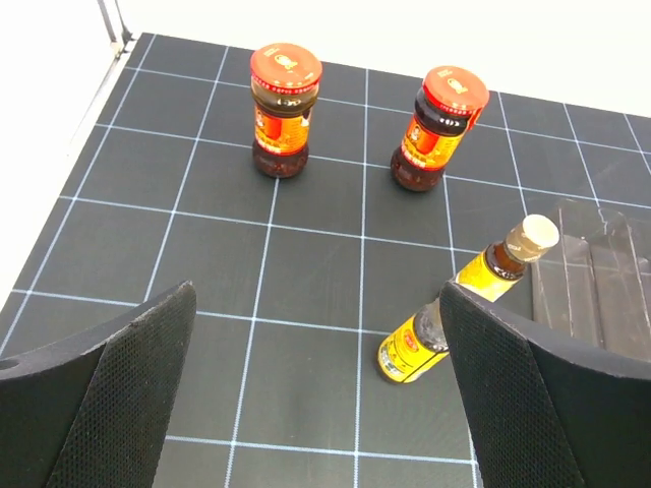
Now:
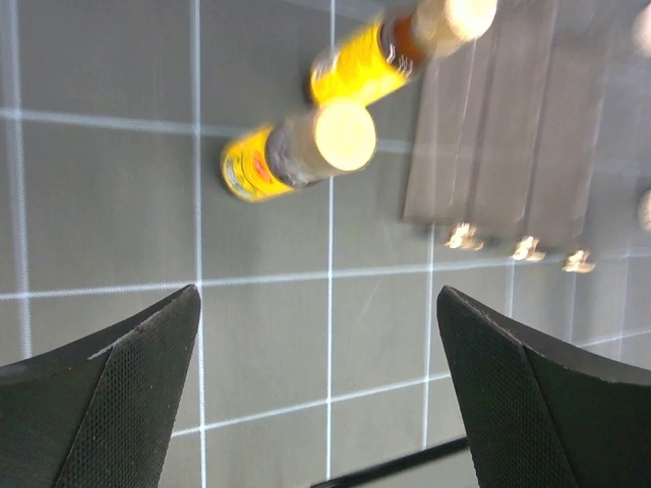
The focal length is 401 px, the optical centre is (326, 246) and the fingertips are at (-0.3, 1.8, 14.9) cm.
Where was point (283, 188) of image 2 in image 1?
[426, 355]
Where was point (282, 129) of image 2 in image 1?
[424, 310]
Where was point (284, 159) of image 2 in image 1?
[426, 328]
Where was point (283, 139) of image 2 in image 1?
[425, 315]
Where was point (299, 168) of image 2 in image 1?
[438, 332]
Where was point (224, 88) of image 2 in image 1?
[378, 304]
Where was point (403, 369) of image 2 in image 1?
out of view
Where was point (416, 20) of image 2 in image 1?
[506, 243]
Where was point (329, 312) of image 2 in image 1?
out of view
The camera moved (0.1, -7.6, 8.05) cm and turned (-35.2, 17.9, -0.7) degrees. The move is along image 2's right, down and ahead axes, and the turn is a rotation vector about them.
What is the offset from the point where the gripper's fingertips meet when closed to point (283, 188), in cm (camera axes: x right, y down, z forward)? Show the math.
In image 1: (426, 355)
Lens distortion: small
Without the rotation = (426, 355) rotated by (35.2, -17.9, 0.7) degrees = (296, 99)
Disparity in y = 99 - 188 = -89 px
Pixels from centre = 99 - 246 = -147 px
Depth = (focal length * move down - pixels from centre * move ahead) / disparity = (401 * (-7.6) - (-147) * 8.05) / (-89) = (-3047.6 - (-1183.35)) / (-89) = -1864.25 / (-89) = 20.9 cm
Right of the camera = (x - centre x) * depth / focal length = (283 - 326) * 20.9 / 401 = -2.2 cm
Down from the camera = (y - centre y) * depth / focal length = (188 - 246) * 20.9 / 401 = -3.0 cm
From the fingertips = (right, down, depth) - fingertips = (-2.2, -3.0, 20.9) - (-0.3, 1.8, 14.9) = (-1.9, -4.8, 6.0) cm
Would closing now pinch that exact spot? no
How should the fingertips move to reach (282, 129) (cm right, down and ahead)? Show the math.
In image 1: (424, 310)
Lens distortion: small
Without the rotation = (424, 310) rotated by (35.2, -17.9, 0.7) degrees = (297, 49)
Disparity in y = 49 - 129 = -80 px
Pixels from centre = 49 - 246 = -197 px
Depth = (focal length * move down - pixels from centre * move ahead) / disparity = (401 * (-7.6) - (-197) * 8.05) / (-80) = (-3047.6 - (-1585.85)) / (-80) = -1461.75 / (-80) = 18.3 cm
Right of the camera = (x - centre x) * depth / focal length = (282 - 326) * 18.3 / 401 = -2.0 cm
Down from the camera = (y - centre y) * depth / focal length = (129 - 246) * 18.3 / 401 = -5.3 cm
From the fingertips = (right, down, depth) - fingertips = (-2.0, -5.3, 18.3) - (-0.3, 1.8, 14.9) = (-1.7, -7.1, 3.4) cm
Would closing now pinch that exact spot? no
